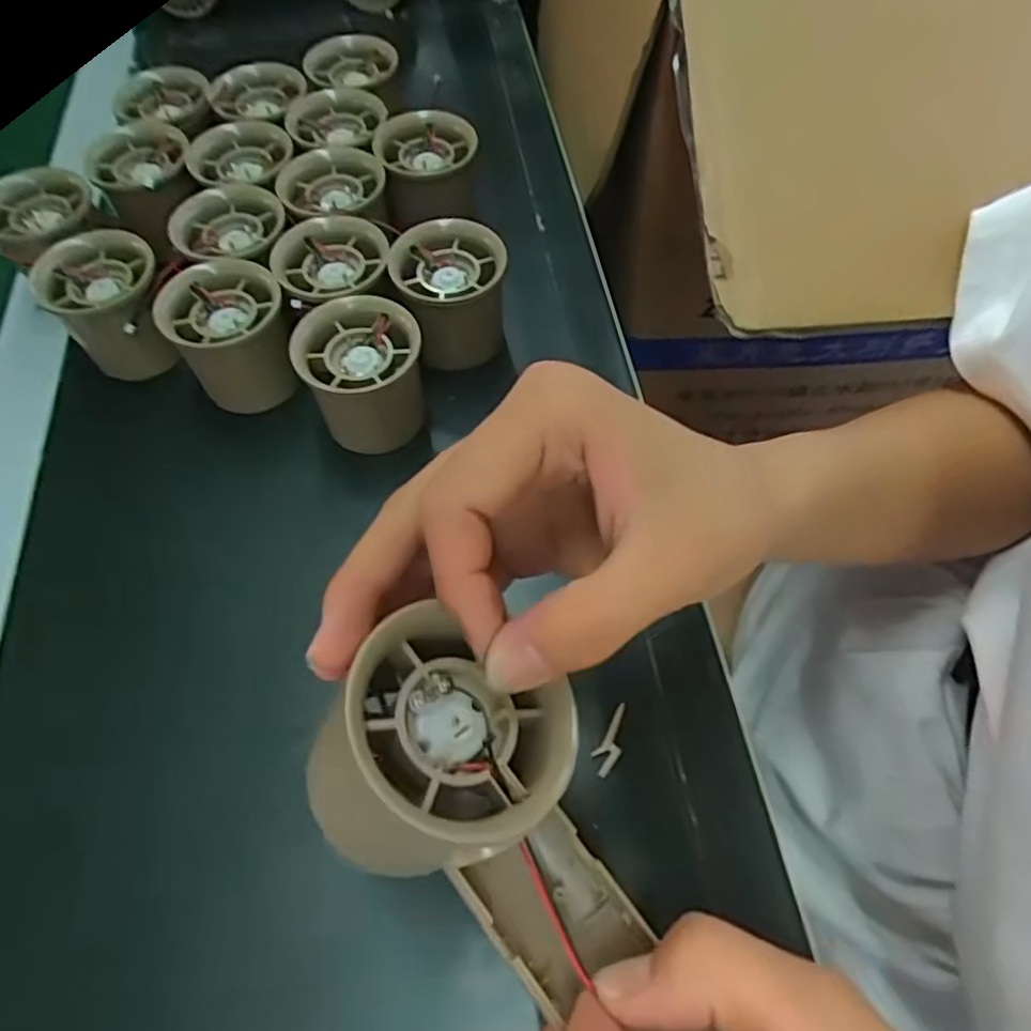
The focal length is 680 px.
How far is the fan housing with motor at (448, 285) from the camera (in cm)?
35.0
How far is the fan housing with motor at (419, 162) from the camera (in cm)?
38.4
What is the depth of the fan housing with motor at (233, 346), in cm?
33.9
